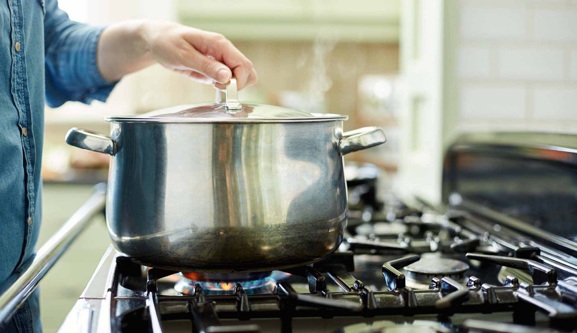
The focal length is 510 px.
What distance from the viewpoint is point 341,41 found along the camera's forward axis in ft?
16.6

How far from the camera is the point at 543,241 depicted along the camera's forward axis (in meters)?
0.63

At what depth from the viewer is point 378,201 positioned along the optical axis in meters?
1.03

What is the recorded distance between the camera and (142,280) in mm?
549

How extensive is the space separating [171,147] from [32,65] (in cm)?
28

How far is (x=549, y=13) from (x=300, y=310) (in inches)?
41.9

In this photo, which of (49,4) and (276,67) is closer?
(49,4)

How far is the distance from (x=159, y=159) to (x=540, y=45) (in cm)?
104

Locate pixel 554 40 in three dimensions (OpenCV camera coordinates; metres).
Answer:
(0.62, -0.29, 1.18)

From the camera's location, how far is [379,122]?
5395 mm

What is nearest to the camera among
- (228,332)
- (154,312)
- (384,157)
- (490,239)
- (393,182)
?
(228,332)

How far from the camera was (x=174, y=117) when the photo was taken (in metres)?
0.45

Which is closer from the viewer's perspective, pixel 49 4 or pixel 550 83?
pixel 49 4

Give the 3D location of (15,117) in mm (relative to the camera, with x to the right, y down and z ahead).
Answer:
(-303, -55, 565)

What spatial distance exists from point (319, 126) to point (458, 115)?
82 cm

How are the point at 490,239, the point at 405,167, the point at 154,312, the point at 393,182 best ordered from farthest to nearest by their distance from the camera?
the point at 393,182 → the point at 405,167 → the point at 490,239 → the point at 154,312

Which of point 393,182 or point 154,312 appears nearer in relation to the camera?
point 154,312

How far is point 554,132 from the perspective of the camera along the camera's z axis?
813mm

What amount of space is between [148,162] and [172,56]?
212 millimetres

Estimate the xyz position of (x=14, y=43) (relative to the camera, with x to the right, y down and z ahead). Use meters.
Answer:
(-0.30, -0.14, 0.56)

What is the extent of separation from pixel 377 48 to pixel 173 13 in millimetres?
2421

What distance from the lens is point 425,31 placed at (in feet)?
4.24

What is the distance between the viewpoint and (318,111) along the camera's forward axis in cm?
483
